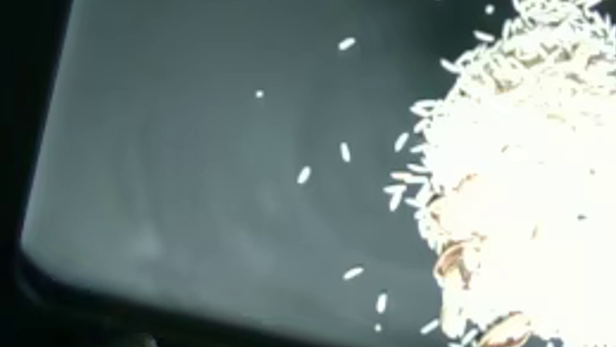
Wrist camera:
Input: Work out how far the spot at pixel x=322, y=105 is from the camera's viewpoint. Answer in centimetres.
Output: The spot at pixel x=322, y=105 sits about 25.5 centimetres away.
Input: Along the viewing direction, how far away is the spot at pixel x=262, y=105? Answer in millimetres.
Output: Depth: 258 millimetres.
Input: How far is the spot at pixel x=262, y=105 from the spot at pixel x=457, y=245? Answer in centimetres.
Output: The distance is about 7.9 centimetres.
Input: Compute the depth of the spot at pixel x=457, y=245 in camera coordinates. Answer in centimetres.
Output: Roughly 25.2 centimetres.
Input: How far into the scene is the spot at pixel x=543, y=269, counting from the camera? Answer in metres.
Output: The camera is 0.249 metres from the spot at pixel x=543, y=269.
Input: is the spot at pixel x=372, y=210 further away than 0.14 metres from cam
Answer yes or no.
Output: Yes
